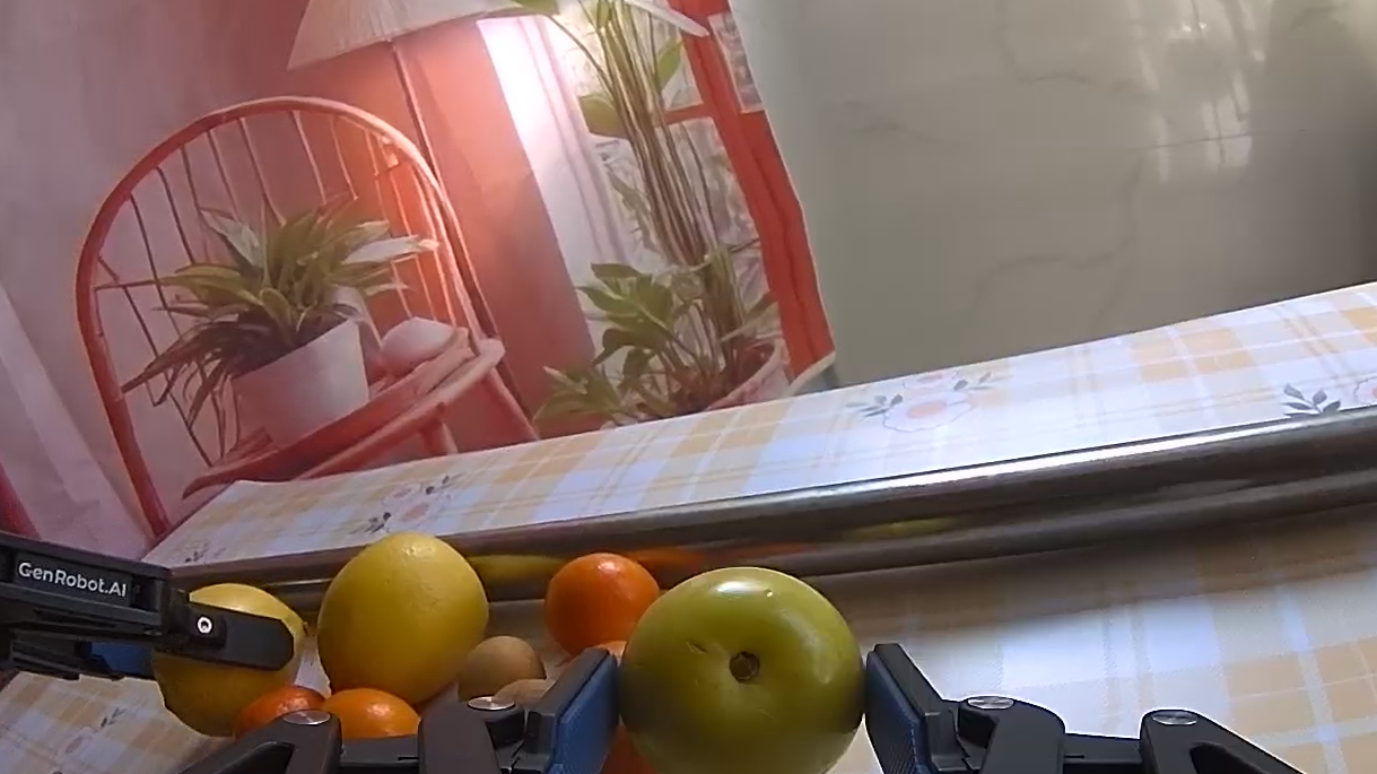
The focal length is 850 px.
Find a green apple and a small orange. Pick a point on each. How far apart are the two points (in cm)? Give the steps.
Green apple: pixel (739, 678), depth: about 13.0 cm
Small orange: pixel (595, 602), depth: about 24.3 cm
Gap in the image plane: about 4.3 cm
Depth gap = 24.3 - 13.0 = 11.3 cm
Straight-line distance = sqrt(gap in the image plane^2 + depth gap^2) = sqrt(4.3^2 + 11.3^2) = 12.1 cm
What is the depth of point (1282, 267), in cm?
112.9
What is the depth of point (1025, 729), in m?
0.09
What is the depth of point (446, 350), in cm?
85.0
